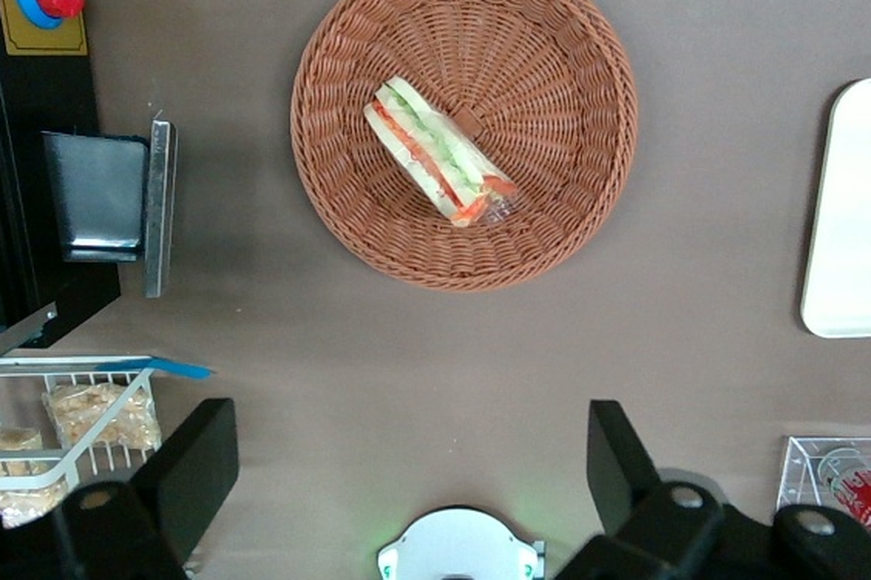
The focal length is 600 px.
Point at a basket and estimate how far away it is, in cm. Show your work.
Location: (499, 40)
Edges: (291, 119), (635, 119)
Apparent span = 635 - 291 = 344 px
True span ≈ 29.0 cm
Depth = focal length × true span / apparent span = 600 × 29.0 / 344 = 50.6 cm
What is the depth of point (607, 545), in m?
0.086
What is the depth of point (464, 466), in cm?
68.1
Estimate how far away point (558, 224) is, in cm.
55.2
